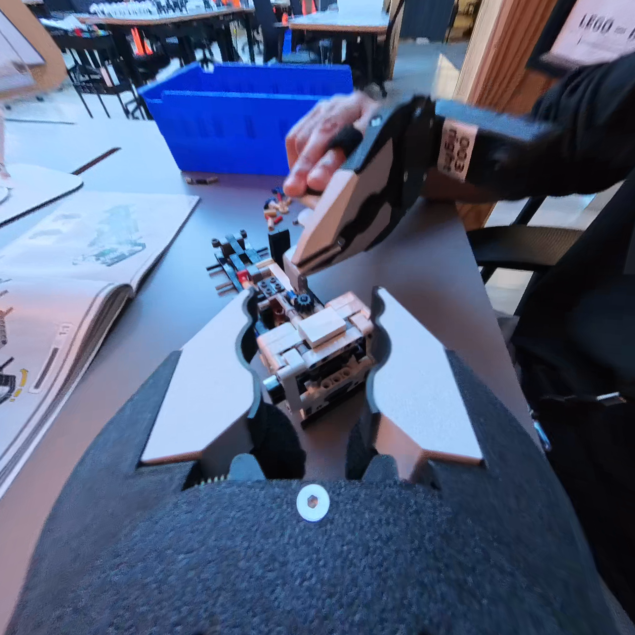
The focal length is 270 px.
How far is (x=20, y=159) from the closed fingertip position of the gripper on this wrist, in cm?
64.2

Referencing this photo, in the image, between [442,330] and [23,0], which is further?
[23,0]

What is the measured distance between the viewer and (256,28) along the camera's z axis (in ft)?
13.120

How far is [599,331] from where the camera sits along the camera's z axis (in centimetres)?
24.9

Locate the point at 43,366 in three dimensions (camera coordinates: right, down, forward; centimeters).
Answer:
(-20.6, 3.7, 20.0)

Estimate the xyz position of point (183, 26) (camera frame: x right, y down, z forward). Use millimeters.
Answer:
(-1301, -2825, 2591)

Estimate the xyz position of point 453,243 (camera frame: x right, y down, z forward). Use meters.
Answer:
(0.164, -0.089, 0.322)

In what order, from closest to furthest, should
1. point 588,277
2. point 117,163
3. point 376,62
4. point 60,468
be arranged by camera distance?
point 60,468, point 588,277, point 117,163, point 376,62

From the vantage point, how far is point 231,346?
0.094m

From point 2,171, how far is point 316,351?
0.573 meters

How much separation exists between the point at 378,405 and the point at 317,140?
0.594ft

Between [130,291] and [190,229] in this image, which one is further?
[190,229]

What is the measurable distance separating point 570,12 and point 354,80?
115.73 inches

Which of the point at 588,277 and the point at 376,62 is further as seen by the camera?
the point at 376,62

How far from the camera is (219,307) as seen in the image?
0.252 metres

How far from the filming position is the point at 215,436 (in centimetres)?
6.5

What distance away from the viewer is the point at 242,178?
0.421 metres

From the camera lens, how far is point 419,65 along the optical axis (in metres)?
4.485

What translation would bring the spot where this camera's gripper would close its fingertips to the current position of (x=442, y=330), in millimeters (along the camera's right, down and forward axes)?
(112, 26, 86)

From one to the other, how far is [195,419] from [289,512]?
3.5 centimetres

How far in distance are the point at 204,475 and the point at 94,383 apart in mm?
201

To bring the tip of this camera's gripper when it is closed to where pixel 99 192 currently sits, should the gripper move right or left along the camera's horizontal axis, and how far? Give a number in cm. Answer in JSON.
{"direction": "left", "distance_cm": 31.4}

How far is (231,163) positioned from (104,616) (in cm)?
48.8

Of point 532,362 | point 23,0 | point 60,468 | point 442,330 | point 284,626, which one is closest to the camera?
point 284,626

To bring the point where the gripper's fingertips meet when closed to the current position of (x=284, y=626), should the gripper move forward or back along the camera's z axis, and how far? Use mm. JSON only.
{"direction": "back", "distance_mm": 116}

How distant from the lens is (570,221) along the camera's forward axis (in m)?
1.734

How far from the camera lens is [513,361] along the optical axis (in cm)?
34.5
